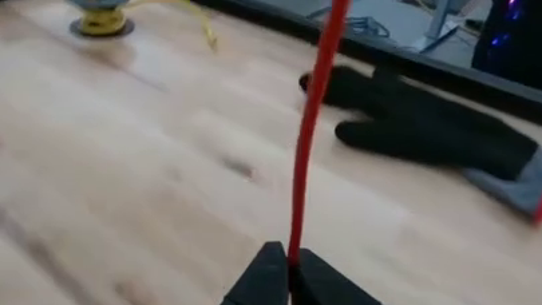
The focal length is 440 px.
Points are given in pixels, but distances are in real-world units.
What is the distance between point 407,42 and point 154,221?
8.466 ft

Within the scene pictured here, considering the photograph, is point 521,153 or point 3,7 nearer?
point 521,153

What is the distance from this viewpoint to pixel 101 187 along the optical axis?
266 millimetres

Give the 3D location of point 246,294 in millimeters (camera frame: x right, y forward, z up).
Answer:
(-4, 74, -25)

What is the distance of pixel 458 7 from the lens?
9.863ft

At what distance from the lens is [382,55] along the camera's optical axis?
1.448 ft

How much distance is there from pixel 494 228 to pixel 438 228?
0.121 ft

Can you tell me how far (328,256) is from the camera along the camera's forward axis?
240 mm

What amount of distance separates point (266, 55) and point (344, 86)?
0.354ft

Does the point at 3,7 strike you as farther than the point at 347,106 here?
Yes

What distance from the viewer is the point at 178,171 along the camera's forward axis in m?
0.29

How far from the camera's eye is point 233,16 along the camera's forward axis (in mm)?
530

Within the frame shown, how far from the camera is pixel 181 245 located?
235 mm

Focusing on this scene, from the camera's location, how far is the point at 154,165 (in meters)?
0.29

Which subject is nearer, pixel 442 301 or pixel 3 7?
pixel 442 301

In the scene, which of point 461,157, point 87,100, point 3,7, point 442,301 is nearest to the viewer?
point 442,301

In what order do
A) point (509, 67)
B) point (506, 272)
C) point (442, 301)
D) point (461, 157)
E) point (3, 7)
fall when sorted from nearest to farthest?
1. point (442, 301)
2. point (506, 272)
3. point (461, 157)
4. point (3, 7)
5. point (509, 67)

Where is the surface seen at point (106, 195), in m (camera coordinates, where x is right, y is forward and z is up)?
(-0.102, 0.261, -0.027)

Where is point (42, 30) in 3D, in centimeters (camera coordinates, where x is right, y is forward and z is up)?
(-24.2, 45.5, 12.9)

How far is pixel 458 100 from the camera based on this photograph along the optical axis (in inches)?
15.94

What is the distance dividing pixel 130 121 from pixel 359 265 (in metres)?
0.20

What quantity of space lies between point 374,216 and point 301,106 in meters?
0.13

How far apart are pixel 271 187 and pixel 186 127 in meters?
0.09
